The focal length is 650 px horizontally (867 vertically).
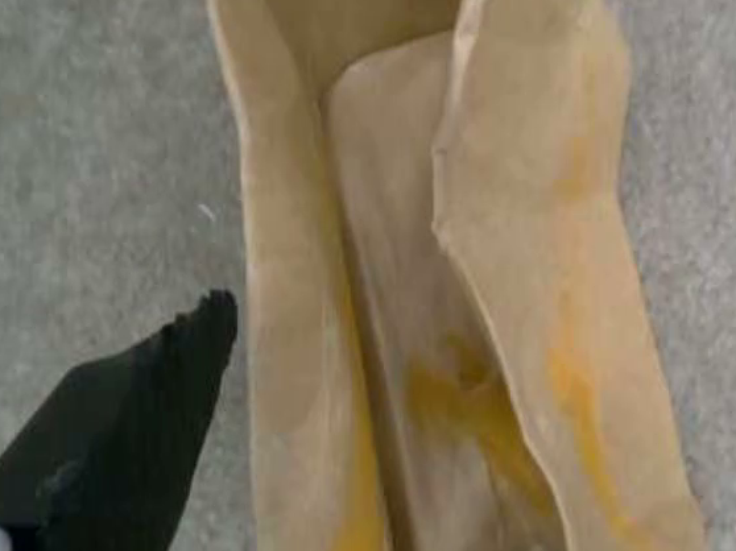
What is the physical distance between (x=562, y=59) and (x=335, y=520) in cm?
9.8

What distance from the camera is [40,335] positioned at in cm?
20.8

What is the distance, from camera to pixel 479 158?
14.2cm

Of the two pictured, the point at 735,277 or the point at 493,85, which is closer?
the point at 493,85

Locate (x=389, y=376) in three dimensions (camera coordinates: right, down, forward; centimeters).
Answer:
(0.7, 2.2, 18.4)

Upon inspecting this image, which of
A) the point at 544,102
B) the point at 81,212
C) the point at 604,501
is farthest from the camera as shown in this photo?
the point at 81,212

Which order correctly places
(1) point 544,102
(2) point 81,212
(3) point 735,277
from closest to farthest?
(1) point 544,102 < (3) point 735,277 < (2) point 81,212

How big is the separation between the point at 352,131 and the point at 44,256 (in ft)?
0.33

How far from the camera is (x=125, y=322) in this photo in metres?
0.20

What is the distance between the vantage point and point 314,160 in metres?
0.17

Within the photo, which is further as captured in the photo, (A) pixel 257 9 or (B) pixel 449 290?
(B) pixel 449 290

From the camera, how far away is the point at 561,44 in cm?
15.4

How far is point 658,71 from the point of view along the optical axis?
0.19 meters

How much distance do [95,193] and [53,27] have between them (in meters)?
0.04

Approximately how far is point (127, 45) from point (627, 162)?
0.522 feet

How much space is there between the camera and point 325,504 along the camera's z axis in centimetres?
13.0

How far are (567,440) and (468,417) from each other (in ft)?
0.18

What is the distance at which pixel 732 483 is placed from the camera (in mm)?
173

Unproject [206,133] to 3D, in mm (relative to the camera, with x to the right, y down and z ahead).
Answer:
(-49, -33, 208)

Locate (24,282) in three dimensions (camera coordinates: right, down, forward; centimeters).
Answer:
(-10.4, 0.2, 21.1)

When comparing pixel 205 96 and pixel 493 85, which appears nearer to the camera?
pixel 493 85

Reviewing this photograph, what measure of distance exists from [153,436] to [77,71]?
0.15 meters

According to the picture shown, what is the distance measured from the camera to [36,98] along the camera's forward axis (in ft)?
0.71
